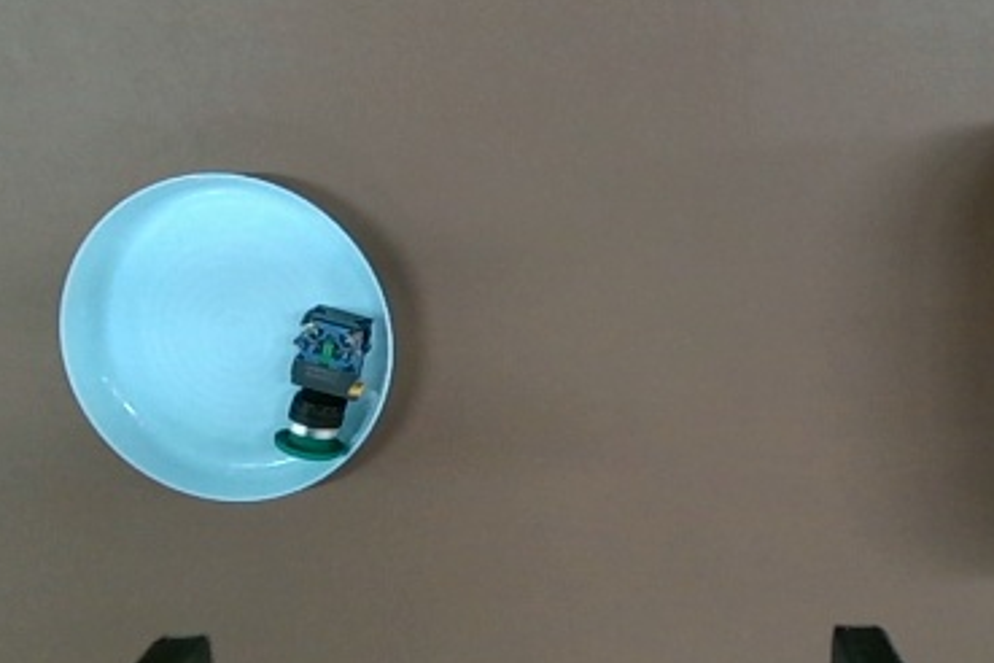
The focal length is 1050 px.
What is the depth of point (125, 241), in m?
0.577
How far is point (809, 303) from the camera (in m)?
0.569
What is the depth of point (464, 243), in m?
0.573
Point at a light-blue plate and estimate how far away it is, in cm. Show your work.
Position in the image: (184, 327)
Endpoints: (60, 336), (391, 336)
Span in pixels = 391 - 60 = 331 px
True span ~ 18.5 cm
Depth = focal length * true span / span in pixels = 1050 * 18.5 / 331 = 58.7 cm
